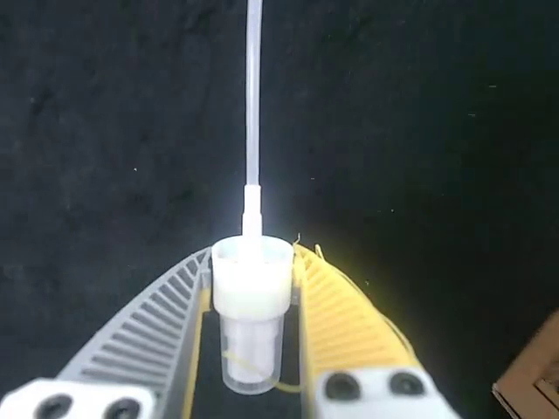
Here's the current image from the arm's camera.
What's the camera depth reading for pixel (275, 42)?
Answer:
I'd say 147 millimeters.
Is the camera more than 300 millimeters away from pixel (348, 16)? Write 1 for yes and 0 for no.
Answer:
0
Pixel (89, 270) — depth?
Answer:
The depth is 164 millimeters.
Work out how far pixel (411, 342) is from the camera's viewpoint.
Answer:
About 170 millimeters.
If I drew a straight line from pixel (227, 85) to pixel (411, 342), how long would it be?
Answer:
Close to 130 millimeters.
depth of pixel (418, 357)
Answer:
I'd estimate 171 millimeters.
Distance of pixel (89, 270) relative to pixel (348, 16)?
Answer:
I get 141 millimeters.
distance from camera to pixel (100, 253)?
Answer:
That's 163 millimeters.
